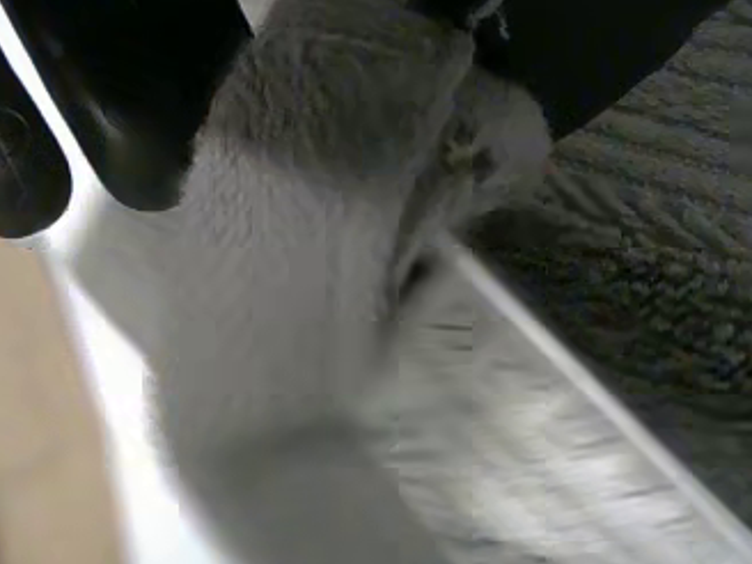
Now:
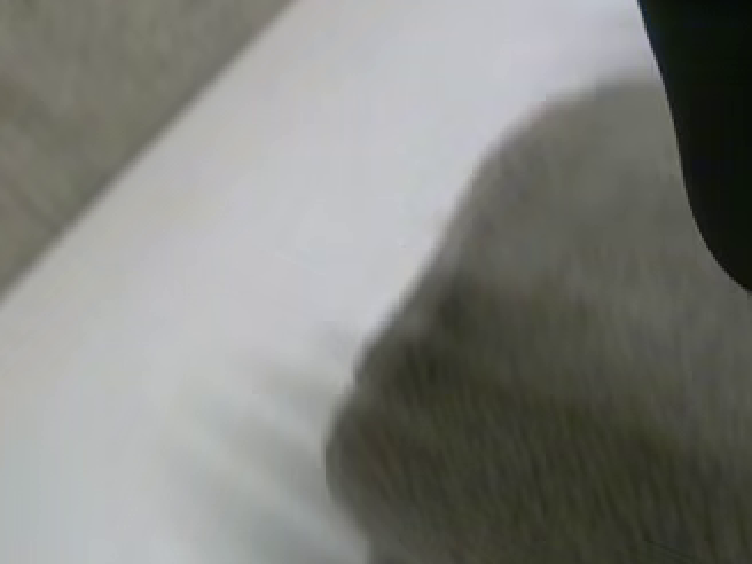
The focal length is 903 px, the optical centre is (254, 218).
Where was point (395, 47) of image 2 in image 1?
out of view
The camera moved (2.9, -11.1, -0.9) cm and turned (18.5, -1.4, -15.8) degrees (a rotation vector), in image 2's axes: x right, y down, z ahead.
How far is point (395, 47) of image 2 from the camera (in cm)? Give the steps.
Same point in image 1: out of view, so can't triangulate
Depth by eye ≈ 53.9 cm
